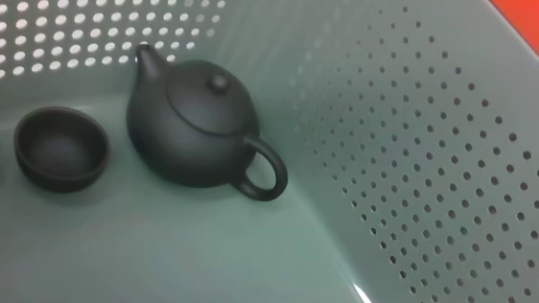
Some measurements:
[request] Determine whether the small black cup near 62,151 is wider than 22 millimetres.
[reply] Yes.
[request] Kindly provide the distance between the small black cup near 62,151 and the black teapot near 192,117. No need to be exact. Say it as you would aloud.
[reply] Seventy-five millimetres.
